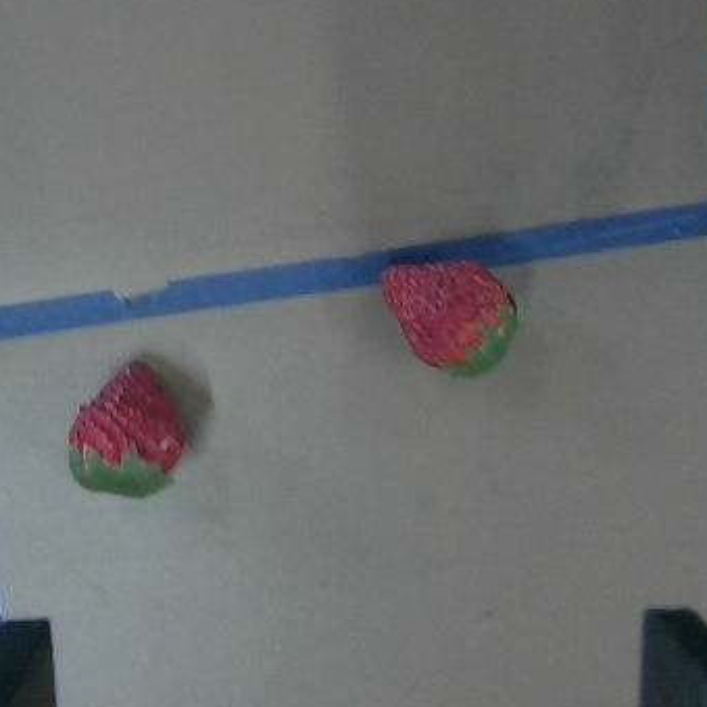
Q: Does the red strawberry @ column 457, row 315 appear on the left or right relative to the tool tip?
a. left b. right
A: b
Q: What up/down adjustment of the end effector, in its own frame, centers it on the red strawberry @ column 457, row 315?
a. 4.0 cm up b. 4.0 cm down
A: a
